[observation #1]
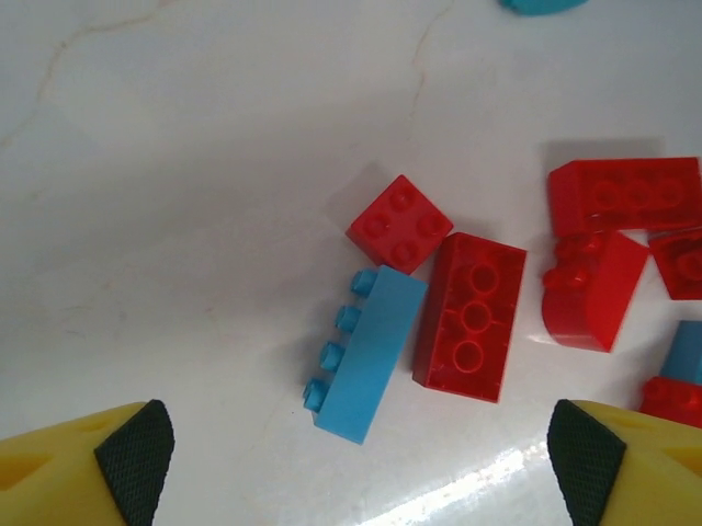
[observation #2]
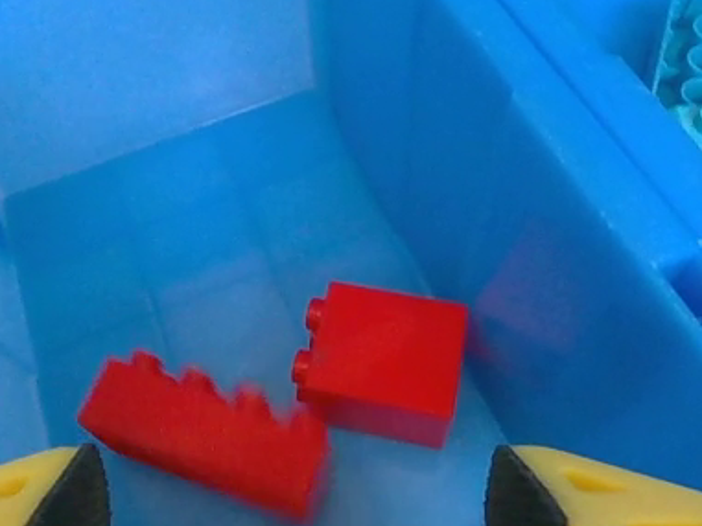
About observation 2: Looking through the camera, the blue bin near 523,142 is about 139 mm away.
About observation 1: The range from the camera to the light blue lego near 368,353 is 158 mm.
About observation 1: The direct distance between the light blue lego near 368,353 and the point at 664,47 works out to 225 mm.
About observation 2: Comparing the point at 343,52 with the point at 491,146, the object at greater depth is the point at 343,52.
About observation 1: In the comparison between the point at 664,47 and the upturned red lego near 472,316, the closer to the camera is the upturned red lego near 472,316.
